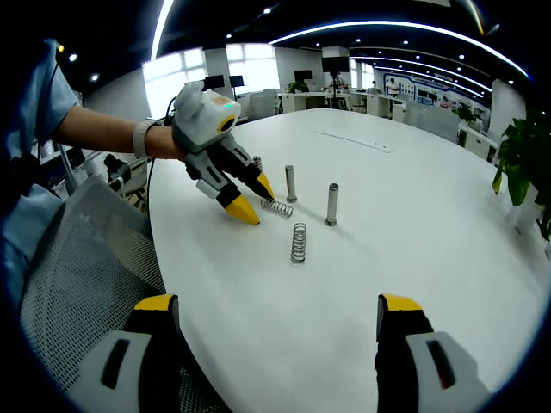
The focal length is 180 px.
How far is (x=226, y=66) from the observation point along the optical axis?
3.466 m

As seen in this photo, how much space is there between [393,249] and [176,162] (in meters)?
0.659

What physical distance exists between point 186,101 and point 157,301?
0.188 metres

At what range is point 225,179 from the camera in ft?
0.767

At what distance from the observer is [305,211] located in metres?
0.271

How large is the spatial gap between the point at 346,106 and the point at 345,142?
3.910 m

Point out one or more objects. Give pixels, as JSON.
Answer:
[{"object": "mesh chair", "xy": [77, 285]}]

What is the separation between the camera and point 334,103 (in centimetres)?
312.4

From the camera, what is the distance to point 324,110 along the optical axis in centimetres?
104.1

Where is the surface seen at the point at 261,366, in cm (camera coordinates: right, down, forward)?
(-1.5, 13.3, 11.5)

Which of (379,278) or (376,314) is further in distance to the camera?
(379,278)

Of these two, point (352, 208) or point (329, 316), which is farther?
point (352, 208)

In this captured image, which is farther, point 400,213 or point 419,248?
point 400,213

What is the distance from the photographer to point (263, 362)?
0.118 meters

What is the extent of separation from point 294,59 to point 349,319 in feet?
21.380

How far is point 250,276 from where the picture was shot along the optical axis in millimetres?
193

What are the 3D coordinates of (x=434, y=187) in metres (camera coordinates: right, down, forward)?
(0.337, -0.056, 0.284)

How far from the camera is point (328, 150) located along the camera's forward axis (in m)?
0.457
